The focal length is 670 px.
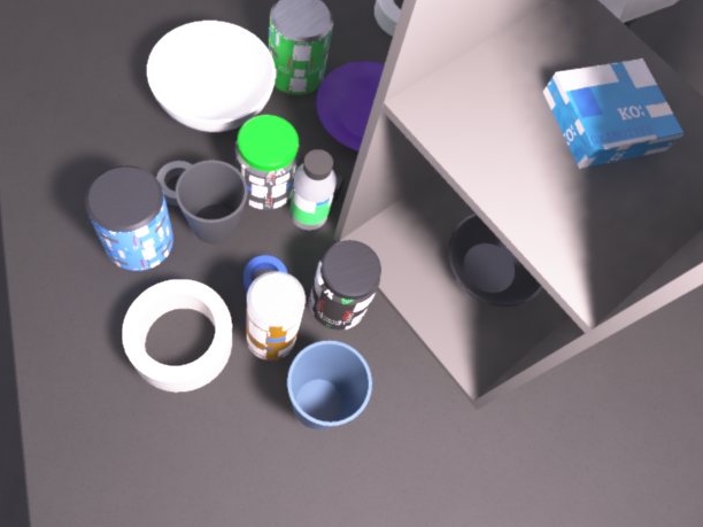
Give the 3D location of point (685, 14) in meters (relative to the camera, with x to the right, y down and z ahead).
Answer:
(0.516, -0.386, 1.017)

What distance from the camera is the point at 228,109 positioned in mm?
828

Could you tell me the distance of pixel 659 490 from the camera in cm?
73.2

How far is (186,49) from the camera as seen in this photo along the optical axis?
0.819 meters

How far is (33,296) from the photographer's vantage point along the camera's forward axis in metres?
0.711

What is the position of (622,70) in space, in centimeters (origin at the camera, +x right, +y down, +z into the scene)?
(22.2, -15.8, 54.1)

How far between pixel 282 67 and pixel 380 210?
215 millimetres

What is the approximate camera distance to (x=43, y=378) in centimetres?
68.2

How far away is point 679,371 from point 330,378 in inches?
16.30

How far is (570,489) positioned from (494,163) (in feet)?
1.288

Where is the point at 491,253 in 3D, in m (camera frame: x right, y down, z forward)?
(0.166, -0.013, 0.795)

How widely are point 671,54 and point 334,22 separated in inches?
19.86

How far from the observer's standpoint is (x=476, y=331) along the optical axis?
2.492 ft

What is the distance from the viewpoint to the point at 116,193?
65.0 cm

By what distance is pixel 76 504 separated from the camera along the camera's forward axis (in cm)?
64.5

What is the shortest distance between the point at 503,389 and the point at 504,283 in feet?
0.551

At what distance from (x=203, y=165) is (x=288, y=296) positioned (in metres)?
0.197

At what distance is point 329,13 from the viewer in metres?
0.774
